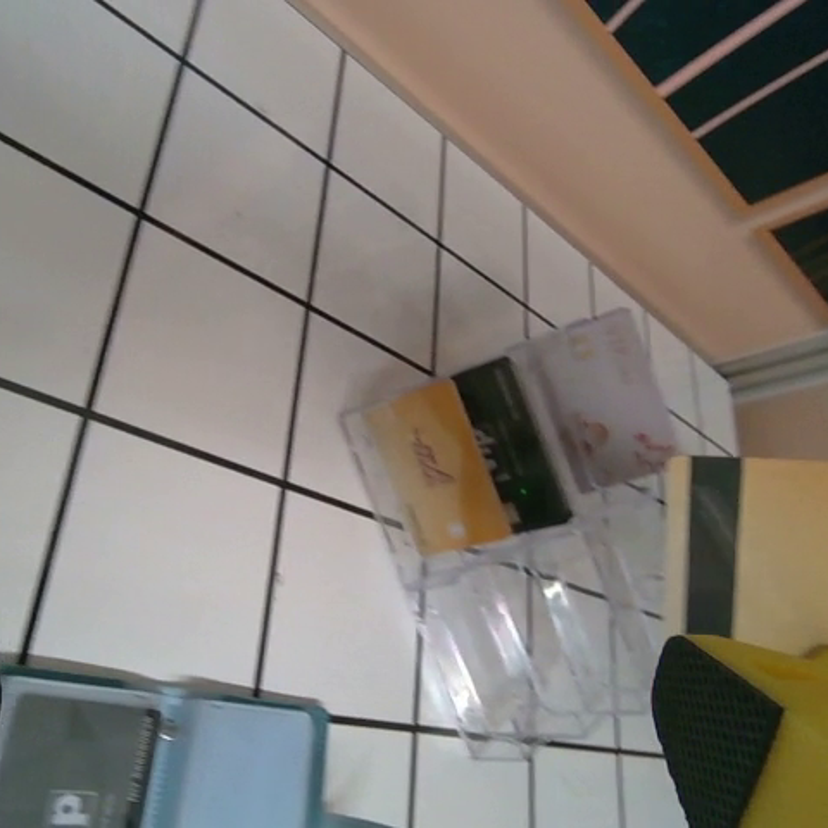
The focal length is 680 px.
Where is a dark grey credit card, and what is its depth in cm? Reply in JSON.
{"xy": [75, 758], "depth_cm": 22.5}
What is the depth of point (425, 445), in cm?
35.1
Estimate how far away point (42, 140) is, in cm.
28.6
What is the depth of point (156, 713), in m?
0.247
